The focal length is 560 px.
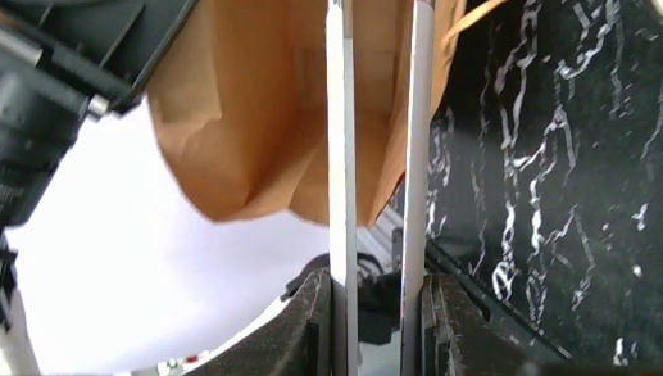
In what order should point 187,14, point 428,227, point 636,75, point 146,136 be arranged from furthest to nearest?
point 146,136 → point 428,227 → point 187,14 → point 636,75

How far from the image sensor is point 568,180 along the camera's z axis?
0.359 meters

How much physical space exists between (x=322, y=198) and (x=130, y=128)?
0.392 meters

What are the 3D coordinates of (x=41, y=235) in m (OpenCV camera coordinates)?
(-0.357, 0.061, 0.750)

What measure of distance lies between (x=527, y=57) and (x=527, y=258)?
15.3 centimetres

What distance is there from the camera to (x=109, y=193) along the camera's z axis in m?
0.758

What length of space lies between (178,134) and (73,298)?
492 millimetres

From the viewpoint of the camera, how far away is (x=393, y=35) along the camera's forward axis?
46.0cm

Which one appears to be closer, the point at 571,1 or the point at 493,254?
the point at 571,1

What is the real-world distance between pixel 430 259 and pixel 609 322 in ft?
0.828

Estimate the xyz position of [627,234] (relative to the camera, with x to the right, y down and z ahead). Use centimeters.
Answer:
(18.0, 2.8, 31.5)

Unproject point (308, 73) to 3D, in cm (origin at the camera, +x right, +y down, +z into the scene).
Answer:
(-1.7, -9.2, 46.7)

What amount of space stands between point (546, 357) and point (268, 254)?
1.692 ft

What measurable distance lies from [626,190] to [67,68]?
0.339 meters

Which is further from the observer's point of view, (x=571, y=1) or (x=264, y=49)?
(x=264, y=49)

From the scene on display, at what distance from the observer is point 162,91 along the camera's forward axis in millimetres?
388

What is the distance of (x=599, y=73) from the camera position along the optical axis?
319 mm

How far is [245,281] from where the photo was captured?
0.861 meters

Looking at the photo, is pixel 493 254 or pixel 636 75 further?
pixel 493 254

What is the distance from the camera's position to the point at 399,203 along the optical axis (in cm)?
60.8

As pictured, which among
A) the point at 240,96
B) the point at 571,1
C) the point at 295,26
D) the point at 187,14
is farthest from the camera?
the point at 295,26

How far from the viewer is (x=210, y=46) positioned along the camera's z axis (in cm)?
37.8

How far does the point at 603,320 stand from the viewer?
0.345m
